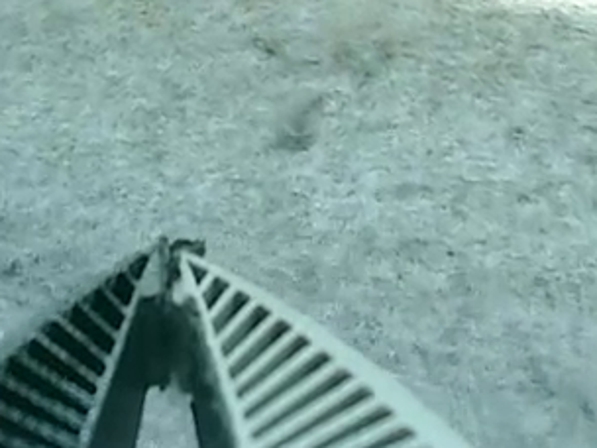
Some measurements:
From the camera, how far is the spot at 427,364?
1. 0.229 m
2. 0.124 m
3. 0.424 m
1.
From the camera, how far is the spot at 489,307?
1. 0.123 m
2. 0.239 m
2.
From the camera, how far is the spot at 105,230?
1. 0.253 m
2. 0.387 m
1.
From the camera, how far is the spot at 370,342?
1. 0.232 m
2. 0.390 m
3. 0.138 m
1.
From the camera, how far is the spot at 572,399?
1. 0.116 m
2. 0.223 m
2.
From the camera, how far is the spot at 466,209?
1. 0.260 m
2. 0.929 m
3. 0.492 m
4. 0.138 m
1.
